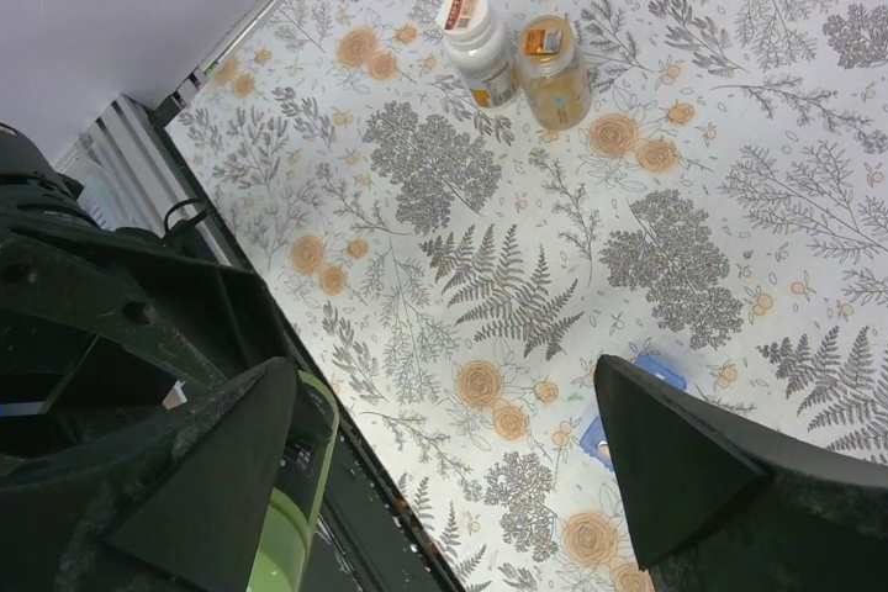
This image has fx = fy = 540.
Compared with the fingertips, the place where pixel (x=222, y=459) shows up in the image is lower.
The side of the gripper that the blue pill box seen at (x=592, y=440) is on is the right.
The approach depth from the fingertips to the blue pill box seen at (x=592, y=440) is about 10.0 cm.
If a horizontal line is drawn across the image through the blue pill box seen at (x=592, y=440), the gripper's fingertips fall above it.
